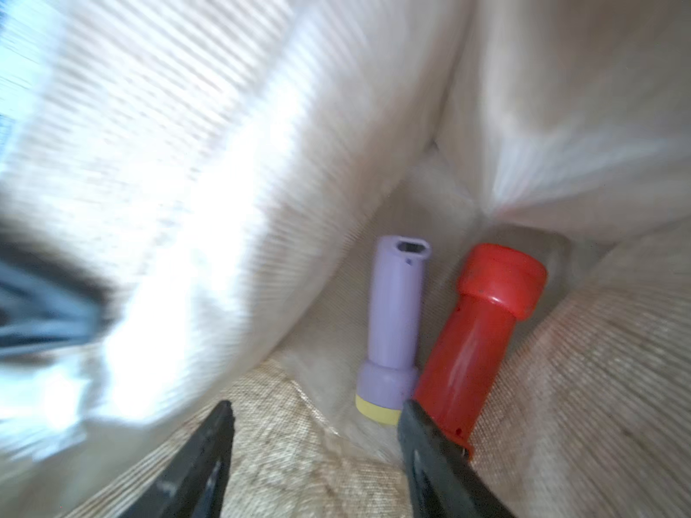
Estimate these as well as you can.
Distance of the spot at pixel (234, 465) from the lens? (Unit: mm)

167

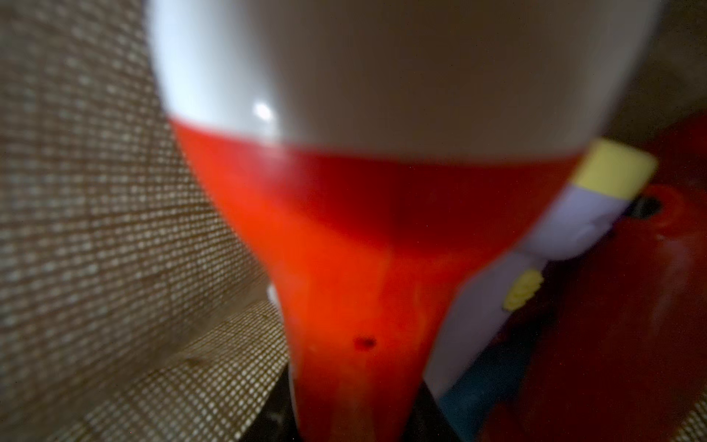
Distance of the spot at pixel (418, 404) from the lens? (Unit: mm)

66

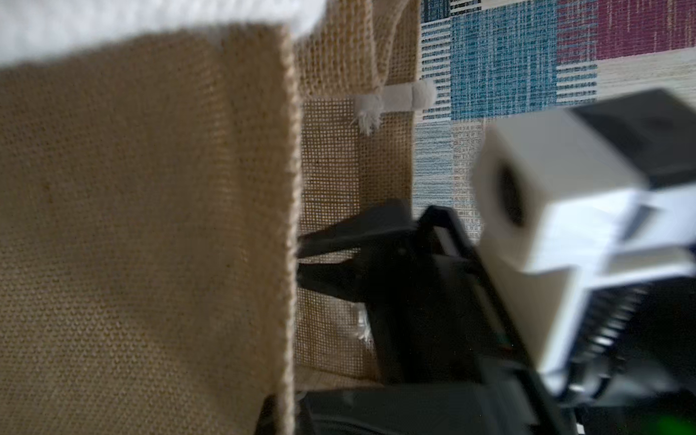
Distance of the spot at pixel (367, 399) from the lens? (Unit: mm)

123

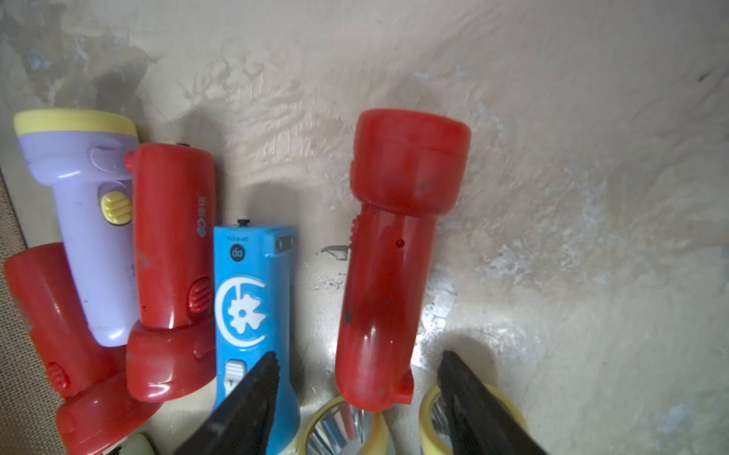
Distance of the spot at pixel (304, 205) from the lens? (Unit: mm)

144

